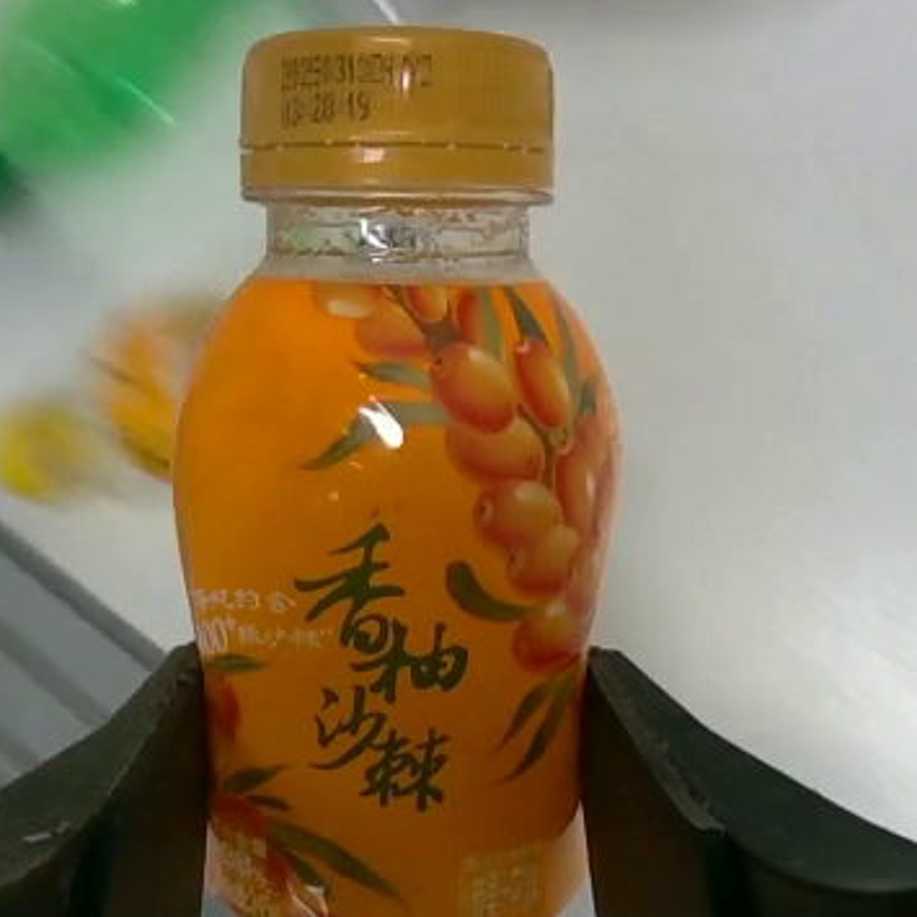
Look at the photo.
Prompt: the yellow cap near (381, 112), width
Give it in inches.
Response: 0.7 inches.

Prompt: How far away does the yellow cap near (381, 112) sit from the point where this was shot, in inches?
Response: 4.1 inches.

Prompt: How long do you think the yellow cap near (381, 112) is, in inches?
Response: 1.4 inches.

